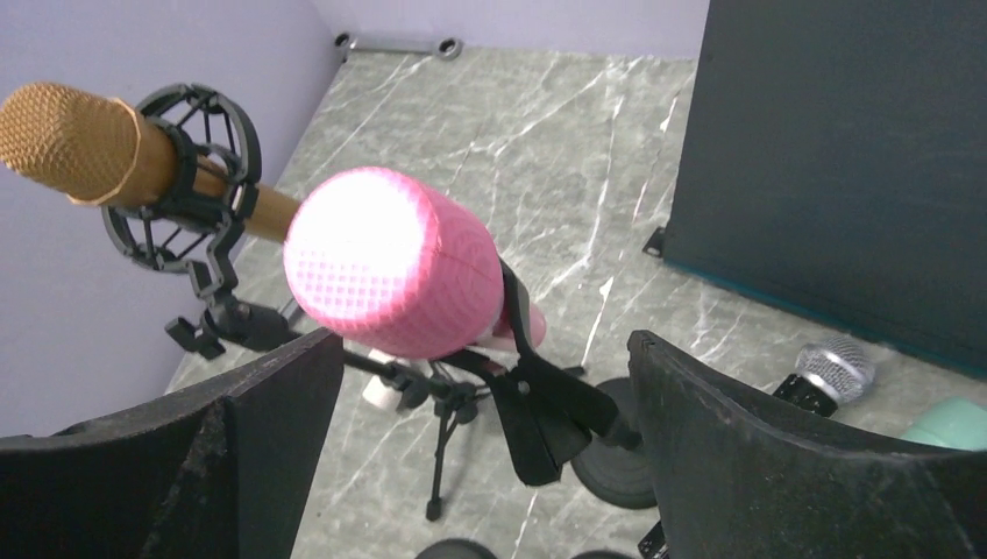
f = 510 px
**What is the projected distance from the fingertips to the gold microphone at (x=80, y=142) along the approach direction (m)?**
0.087 m

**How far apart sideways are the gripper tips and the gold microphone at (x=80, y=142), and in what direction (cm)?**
Left: 16.3 cm

